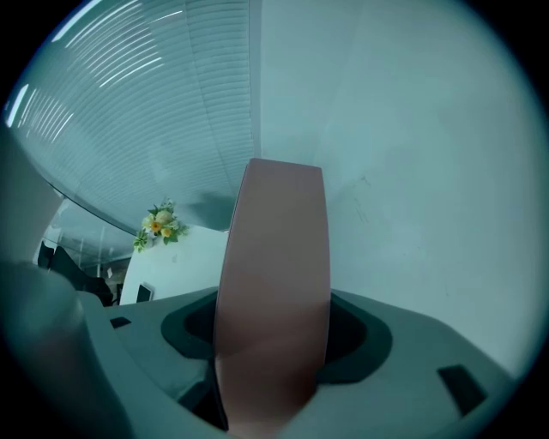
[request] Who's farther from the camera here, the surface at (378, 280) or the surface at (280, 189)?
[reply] My answer is the surface at (378, 280).
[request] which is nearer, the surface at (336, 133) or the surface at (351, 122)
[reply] The surface at (351, 122) is closer to the camera.
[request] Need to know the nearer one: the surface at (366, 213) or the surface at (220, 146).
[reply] It's the surface at (366, 213).
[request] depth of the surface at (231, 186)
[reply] It's 0.704 m away.
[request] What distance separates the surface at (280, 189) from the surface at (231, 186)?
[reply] About 0.684 m.
